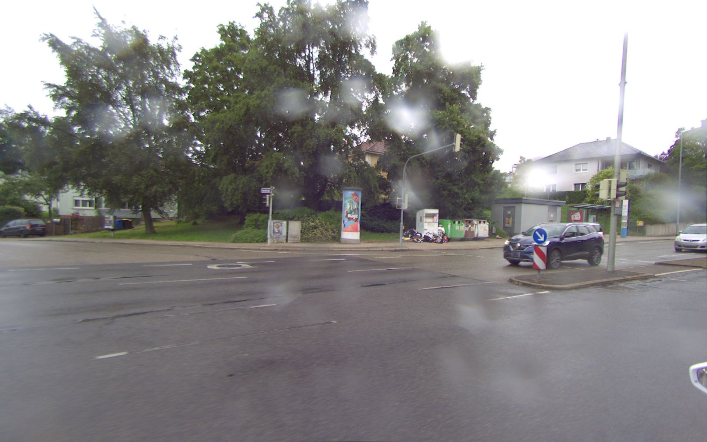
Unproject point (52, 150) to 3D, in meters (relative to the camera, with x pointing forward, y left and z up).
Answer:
(25.74, 21.55, 4.97)

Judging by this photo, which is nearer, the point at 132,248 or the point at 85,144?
the point at 132,248

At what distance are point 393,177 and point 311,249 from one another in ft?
44.3

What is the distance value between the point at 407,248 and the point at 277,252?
7.79 metres

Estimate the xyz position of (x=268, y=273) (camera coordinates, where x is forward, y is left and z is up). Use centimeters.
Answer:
(1035, 249, -137)

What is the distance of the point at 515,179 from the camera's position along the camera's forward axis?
57.0 m

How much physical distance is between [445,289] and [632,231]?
38323 mm

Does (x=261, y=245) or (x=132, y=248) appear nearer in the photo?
(x=132, y=248)

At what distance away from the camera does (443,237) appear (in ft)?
84.6

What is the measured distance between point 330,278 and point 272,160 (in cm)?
1478

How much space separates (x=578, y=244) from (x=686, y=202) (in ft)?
140

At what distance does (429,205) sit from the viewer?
95.8 ft

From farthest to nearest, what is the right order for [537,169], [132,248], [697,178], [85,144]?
[537,169] > [697,178] > [85,144] > [132,248]

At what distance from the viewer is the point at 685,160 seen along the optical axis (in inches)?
1789

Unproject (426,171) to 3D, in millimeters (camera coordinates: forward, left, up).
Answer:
(34796, -6785, 4788)

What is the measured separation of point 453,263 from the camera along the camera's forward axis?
13566mm

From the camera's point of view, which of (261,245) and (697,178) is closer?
(261,245)

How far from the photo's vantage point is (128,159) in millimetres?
27476

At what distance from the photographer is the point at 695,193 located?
3940 centimetres

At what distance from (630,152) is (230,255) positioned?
54.1 meters

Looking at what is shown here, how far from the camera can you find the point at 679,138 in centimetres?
4750

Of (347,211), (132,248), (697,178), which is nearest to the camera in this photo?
(132,248)

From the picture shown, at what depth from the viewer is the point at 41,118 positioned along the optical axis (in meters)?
23.7
